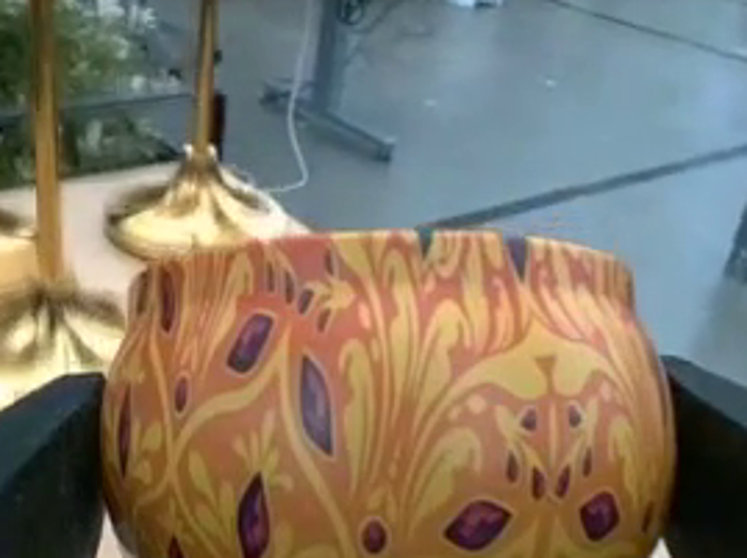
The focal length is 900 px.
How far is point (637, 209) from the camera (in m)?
3.016
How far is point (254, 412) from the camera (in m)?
0.074
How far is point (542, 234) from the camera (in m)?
2.759
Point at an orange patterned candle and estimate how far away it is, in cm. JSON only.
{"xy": [381, 431], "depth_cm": 7.3}
